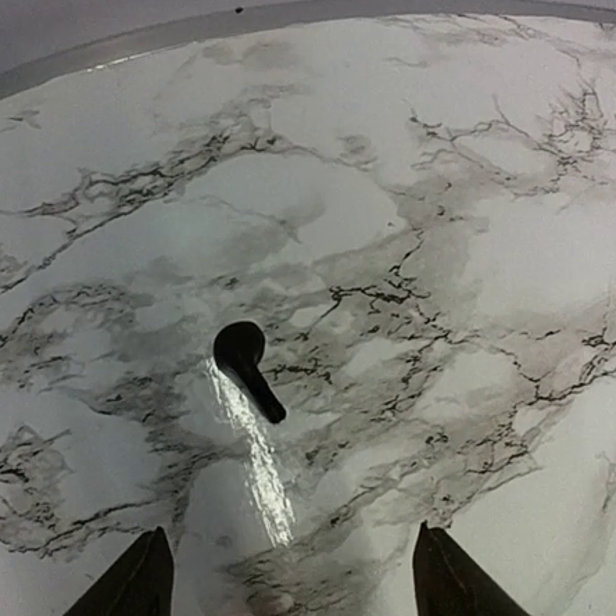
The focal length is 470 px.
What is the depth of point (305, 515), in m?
0.137
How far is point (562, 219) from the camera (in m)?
0.186
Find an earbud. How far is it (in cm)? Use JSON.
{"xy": [242, 362], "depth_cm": 14.0}
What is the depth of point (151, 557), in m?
0.080
